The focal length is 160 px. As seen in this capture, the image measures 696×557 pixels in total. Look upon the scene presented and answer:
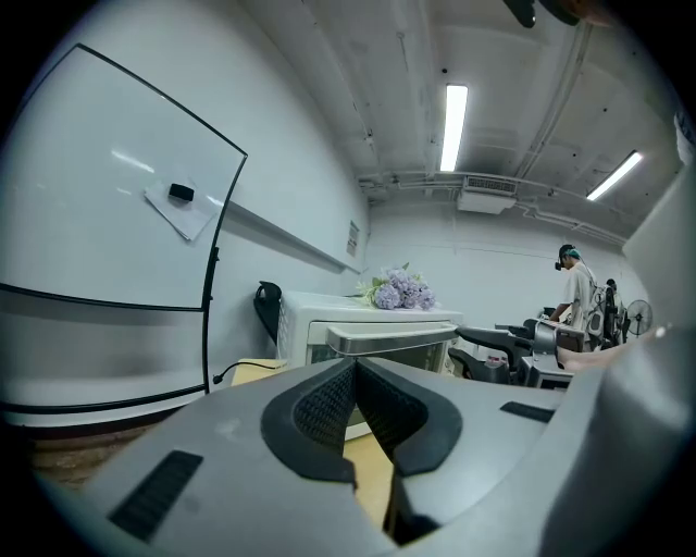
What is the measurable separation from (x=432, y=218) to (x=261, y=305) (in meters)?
3.176

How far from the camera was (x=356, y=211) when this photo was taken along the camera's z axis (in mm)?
2725

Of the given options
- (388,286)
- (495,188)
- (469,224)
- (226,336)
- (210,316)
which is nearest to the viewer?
(388,286)

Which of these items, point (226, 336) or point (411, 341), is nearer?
point (411, 341)

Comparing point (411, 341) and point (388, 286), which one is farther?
point (388, 286)

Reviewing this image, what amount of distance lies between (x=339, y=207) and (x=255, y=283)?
1534 millimetres

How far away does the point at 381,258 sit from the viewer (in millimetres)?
3213

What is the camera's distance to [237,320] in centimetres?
110.5

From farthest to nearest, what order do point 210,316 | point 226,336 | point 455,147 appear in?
point 455,147 → point 226,336 → point 210,316

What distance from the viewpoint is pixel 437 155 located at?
190.7 centimetres

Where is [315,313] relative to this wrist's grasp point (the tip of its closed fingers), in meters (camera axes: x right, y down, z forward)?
(-0.053, -0.008, 0.093)

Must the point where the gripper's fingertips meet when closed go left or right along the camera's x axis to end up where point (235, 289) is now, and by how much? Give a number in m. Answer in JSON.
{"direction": "left", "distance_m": 0.875}

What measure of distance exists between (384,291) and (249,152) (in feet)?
4.325

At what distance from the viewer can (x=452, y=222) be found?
2759mm

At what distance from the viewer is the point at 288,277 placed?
1.609 m

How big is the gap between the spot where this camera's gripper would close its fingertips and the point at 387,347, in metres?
0.101

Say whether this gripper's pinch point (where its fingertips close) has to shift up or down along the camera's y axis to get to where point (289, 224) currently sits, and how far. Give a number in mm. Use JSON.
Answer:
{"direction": "up", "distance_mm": 524}

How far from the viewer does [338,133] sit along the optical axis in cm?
177.4

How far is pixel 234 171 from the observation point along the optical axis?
68.8 centimetres

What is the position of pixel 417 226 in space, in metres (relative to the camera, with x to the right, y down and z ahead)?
(1.270, -0.994, 3.010)

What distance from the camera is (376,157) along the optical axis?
2034mm

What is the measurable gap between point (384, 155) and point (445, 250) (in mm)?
1950

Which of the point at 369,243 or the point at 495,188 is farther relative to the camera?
the point at 369,243

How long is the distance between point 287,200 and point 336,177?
3.419 ft

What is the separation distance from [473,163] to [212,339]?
3.937 meters

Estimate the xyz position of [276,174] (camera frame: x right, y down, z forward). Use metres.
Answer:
(-0.605, -0.836, 1.139)

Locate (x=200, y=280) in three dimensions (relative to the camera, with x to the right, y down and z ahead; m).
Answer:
(-0.726, 0.011, 0.630)
